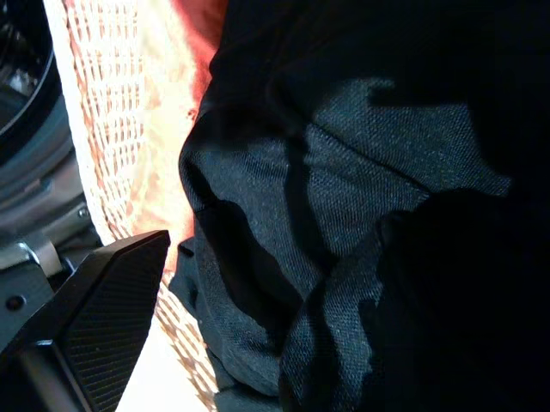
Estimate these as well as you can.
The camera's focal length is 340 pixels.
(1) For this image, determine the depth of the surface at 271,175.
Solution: about 8.5 centimetres
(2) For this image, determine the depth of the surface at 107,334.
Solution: about 7.4 centimetres
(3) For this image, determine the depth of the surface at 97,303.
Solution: about 7.0 centimetres
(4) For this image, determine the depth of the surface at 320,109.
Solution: about 7.6 centimetres
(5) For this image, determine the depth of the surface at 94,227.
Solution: about 27.0 centimetres
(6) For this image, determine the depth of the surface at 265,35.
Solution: about 10.5 centimetres
